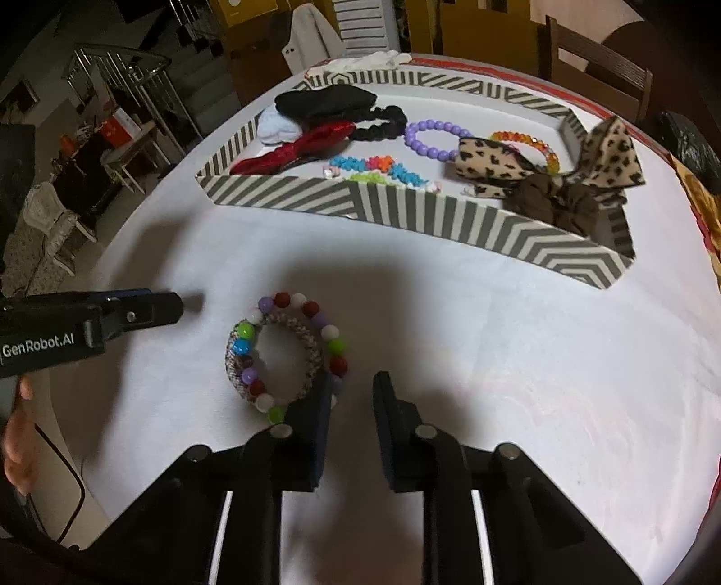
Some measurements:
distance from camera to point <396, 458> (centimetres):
7.0
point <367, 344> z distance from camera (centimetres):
14.3
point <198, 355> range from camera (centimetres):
15.9
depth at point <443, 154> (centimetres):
18.8
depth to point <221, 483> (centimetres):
6.0
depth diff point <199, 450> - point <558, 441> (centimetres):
-3.3
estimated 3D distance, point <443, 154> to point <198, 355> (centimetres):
23.5
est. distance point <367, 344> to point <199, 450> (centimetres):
9.7
